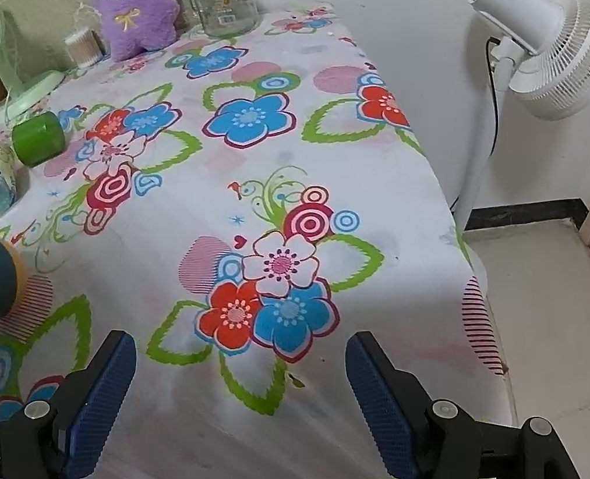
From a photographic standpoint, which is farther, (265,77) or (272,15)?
(272,15)

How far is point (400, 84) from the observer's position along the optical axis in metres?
0.688

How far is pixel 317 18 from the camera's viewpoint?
1.547ft

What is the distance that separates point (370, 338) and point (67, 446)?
90mm

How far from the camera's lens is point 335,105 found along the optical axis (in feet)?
0.951

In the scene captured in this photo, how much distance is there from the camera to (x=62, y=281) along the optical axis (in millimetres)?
204

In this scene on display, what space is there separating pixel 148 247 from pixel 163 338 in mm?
68

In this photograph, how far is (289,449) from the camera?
13.0cm

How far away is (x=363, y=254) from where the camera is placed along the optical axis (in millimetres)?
189

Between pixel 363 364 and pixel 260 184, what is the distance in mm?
159

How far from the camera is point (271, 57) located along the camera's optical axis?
0.382 metres

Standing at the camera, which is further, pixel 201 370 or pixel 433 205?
pixel 433 205

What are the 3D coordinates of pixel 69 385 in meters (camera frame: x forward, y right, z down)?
(0.074, -0.057, 0.038)

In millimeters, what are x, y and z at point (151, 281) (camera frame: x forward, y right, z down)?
(195, -83, 25)

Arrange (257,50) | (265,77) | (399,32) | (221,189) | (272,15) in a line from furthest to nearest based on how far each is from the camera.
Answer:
(399,32) → (272,15) → (257,50) → (265,77) → (221,189)

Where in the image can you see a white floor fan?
(551, 40)

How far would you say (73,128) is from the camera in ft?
1.189

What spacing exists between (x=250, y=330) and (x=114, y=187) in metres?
0.178
